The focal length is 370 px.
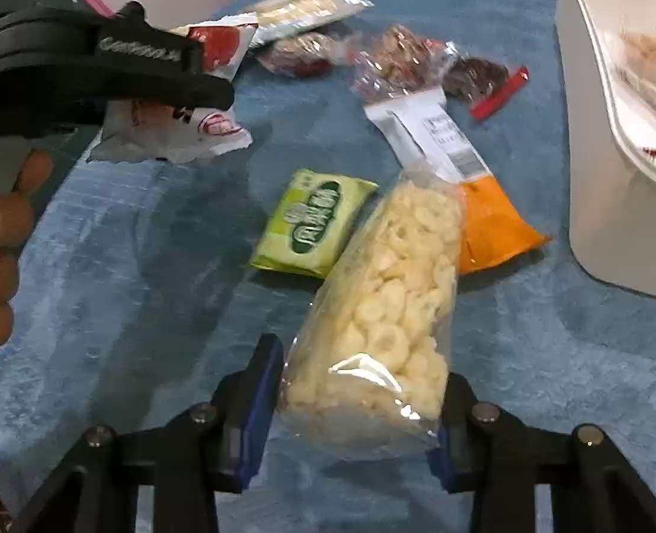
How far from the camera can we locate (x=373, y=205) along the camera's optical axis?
195 mm

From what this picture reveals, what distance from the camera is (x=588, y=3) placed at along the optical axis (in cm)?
21.5

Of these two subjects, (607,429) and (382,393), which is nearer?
(382,393)

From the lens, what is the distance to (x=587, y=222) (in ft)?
0.426

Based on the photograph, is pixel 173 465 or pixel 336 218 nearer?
pixel 173 465

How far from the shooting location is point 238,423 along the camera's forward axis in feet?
0.249

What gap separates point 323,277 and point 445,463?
111 mm

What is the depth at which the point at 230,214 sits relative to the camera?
0.215m

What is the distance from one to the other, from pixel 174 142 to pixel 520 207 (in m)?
0.183

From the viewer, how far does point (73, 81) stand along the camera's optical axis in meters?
0.076

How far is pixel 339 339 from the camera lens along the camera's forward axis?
0.312 ft

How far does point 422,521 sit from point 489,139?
210 millimetres

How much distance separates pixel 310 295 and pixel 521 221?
0.109 metres

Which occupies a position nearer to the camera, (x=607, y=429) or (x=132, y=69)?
(x=132, y=69)

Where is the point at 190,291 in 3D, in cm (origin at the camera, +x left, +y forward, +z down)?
(7.8, 19.6, 1.5)

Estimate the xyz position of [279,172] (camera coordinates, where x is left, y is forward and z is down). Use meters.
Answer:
(0.031, 0.222, -0.059)

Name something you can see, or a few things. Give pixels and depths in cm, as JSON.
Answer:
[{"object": "white-and-orange sachet", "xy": [461, 171], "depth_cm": 17.0}, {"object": "green packet", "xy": [315, 225], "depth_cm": 17.7}, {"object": "white bin", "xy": [640, 231], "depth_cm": 10.0}, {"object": "blue cloth table", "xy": [133, 284], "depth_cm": 20.7}]

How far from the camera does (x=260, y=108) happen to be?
26.0 centimetres
